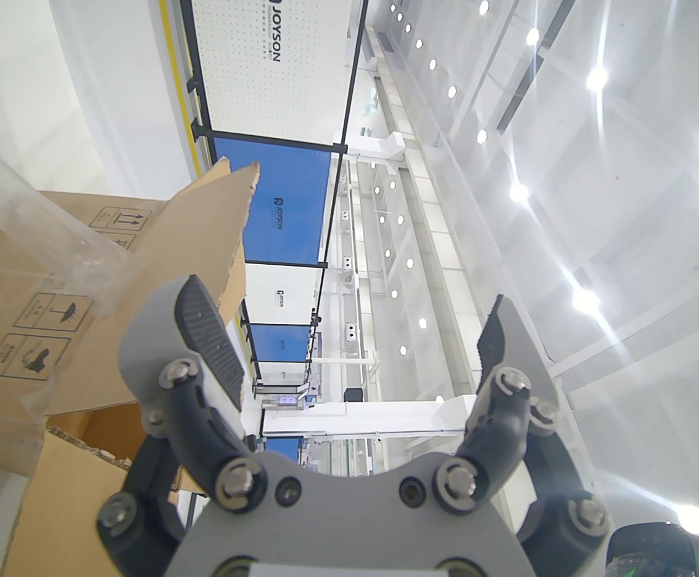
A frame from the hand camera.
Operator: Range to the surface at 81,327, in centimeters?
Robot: 20.8 cm
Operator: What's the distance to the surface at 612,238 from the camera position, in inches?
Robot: 155.6 in
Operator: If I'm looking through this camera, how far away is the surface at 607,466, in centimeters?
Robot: 400.0 cm
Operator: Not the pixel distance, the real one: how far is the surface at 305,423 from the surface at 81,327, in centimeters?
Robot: 706.2 cm
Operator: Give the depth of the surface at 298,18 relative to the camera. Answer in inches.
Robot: 67.2 in
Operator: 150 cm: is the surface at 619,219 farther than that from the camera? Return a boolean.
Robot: true
